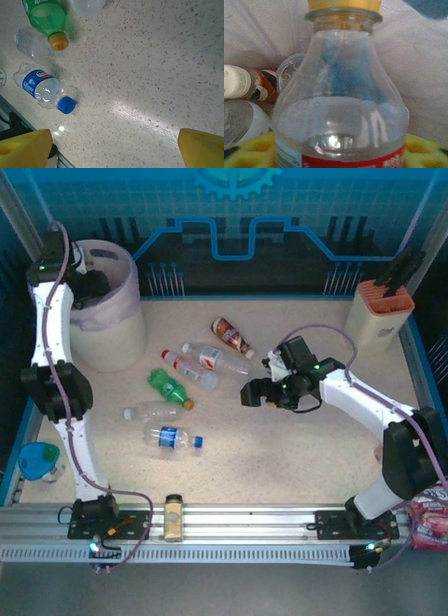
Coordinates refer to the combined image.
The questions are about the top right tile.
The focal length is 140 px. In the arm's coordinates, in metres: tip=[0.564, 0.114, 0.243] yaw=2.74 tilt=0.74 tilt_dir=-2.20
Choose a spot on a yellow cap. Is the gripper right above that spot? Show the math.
Yellow cap: at (344, 5)
Going straight down, the gripper lands at: (337, 133)
Gap right in the image: about -0.005 m (measured parallel to the ground, though from here the point appears right of the landing spot)
Gap up in the image: about 0.063 m
Image right, in the arm's axes = (cos(yaw), sin(yaw)) = (cos(2.74), sin(2.74)) = (-0.920, 0.391)
Image up, in the arm's axes = (-sin(yaw), cos(yaw)) = (-0.391, -0.920)
Move = gap right * image right + gap up * image up = -0.005 * (-0.920, 0.391) + 0.063 * (-0.391, -0.920) = (-0.020, -0.060) m
Target = tip + move = (0.564, 0.114) + (-0.020, -0.060) = (0.544, 0.054) m
Length of the move = sqrt((-0.020)^2 + (-0.060)^2) = 0.063 m
Lined up (within 0.02 m)? 0.063 >= 0.02, so no
